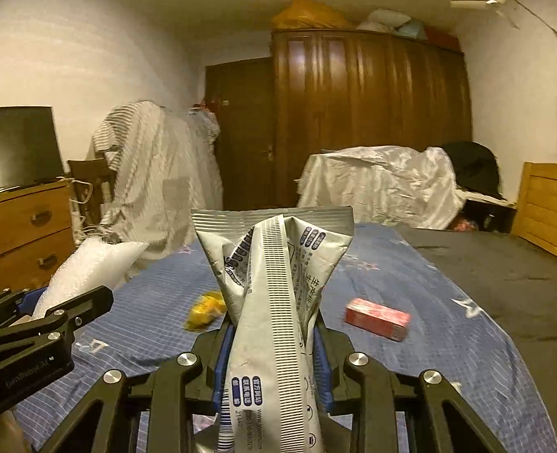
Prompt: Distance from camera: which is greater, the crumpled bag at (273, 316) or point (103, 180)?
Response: Point (103, 180).

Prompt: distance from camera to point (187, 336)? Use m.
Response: 0.377 meters.

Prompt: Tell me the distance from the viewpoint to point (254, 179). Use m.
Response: Estimated at 2.700 meters.

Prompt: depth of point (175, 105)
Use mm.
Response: Around 2166 millimeters.

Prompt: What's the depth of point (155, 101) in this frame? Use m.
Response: Close to 1.859 meters.

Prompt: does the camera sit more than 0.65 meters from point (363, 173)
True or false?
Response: true

